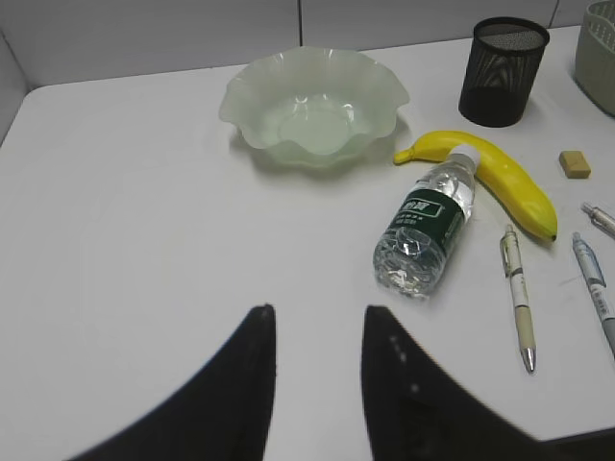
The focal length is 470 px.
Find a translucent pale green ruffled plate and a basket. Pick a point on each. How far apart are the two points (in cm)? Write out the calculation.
Translucent pale green ruffled plate: at (308, 105), depth ≈ 61.2 cm
Basket: at (594, 66), depth ≈ 58.5 cm
Offset across the image ≈ 35.2 cm
Depth offset = 61.2 − 58.5 = 2.7 cm
Total distance = √(offset across the image² + depth offset²) = √(35.2² + 2.7²) = 35.3 cm
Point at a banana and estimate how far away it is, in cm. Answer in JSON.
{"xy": [501, 173], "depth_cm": 47.3}
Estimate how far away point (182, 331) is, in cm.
39.4
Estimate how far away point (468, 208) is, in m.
0.430
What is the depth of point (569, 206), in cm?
47.8
